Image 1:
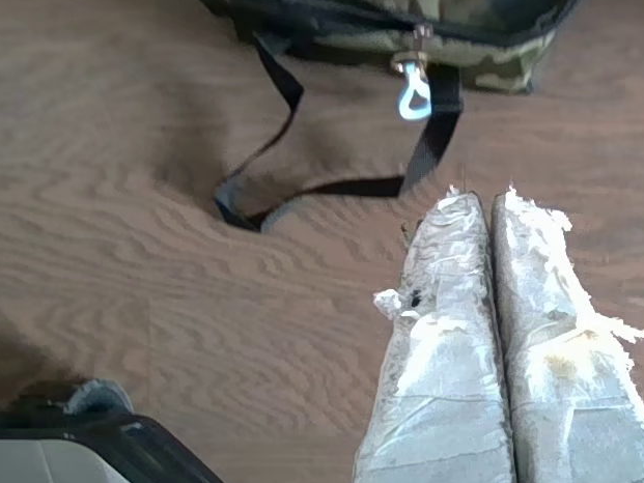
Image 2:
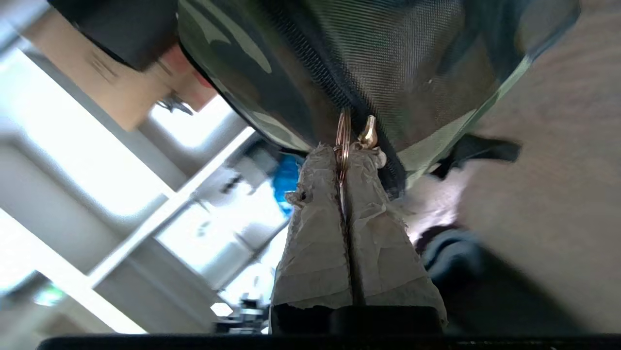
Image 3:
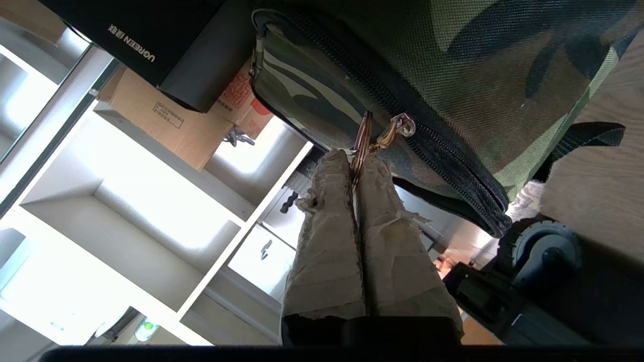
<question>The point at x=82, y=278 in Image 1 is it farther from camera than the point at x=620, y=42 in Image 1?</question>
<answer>yep</answer>
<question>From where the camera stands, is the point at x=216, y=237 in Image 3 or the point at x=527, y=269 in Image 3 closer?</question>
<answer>The point at x=527, y=269 in Image 3 sits closer.</answer>
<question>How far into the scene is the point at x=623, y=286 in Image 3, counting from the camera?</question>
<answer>Around 52.1 centimeters.</answer>
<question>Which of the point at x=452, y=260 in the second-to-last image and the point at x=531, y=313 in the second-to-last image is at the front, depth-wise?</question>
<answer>The point at x=531, y=313 in the second-to-last image is closest.</answer>
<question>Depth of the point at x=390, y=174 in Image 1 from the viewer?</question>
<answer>Approximately 62.6 centimeters.</answer>
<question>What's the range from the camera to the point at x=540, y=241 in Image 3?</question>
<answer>Roughly 58.7 centimeters.</answer>
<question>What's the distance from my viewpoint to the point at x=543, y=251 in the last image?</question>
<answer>Estimated at 58.3 centimeters.</answer>
